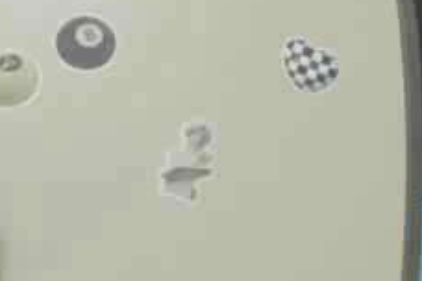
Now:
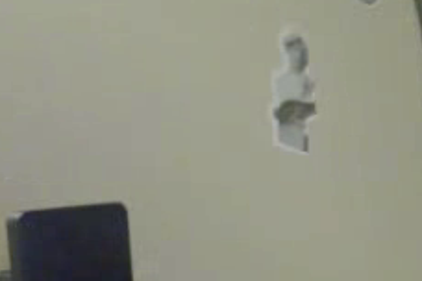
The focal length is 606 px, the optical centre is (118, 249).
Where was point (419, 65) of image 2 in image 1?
[398, 137]
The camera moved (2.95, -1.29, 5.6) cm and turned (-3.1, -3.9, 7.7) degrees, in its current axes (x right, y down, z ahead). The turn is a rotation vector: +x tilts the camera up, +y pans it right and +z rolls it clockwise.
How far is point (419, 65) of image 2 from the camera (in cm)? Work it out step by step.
In image 1: (398, 137)
Lens distortion: too large to triangulate
Depth ~ 32.9 cm
